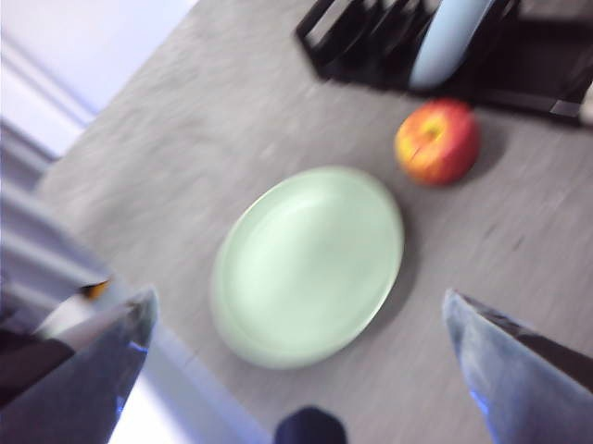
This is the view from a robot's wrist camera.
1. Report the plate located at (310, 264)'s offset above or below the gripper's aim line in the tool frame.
It's 125 mm down in the gripper's frame.
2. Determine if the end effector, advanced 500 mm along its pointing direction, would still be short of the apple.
no
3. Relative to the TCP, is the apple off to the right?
yes
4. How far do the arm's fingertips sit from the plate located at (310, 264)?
Around 298 mm, I'd say.
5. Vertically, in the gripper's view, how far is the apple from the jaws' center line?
Nudge it 5 mm up.
